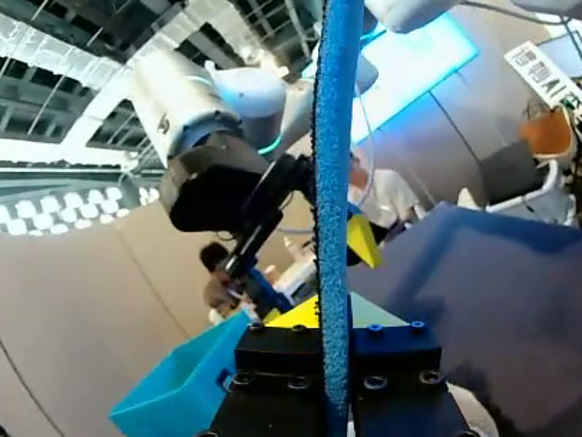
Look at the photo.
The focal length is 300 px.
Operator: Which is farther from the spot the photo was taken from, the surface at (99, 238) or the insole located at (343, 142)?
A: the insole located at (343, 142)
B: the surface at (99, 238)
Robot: B
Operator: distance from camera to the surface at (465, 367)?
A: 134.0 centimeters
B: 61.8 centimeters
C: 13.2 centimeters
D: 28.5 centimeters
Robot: D
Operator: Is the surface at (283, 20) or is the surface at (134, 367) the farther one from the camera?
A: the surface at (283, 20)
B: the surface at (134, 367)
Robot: A
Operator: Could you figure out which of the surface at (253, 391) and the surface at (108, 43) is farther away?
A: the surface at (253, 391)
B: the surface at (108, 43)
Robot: B
